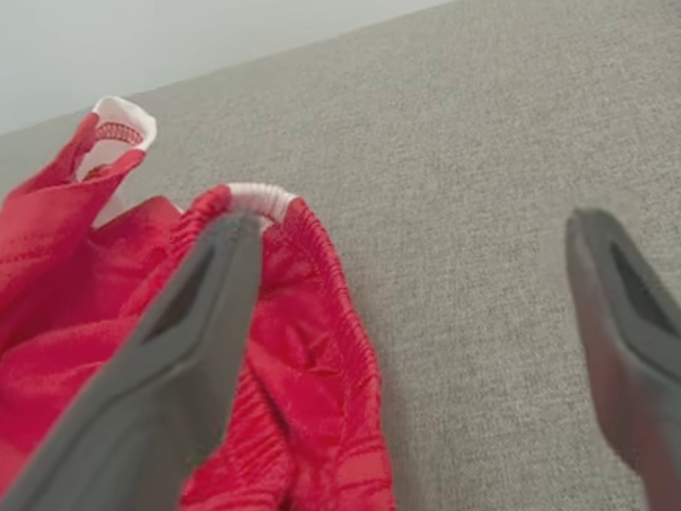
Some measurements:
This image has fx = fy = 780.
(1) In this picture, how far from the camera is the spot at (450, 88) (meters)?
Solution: 0.340 meters
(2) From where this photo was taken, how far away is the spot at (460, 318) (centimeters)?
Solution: 22.9 centimeters
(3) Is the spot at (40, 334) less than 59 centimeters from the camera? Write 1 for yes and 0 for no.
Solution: 1
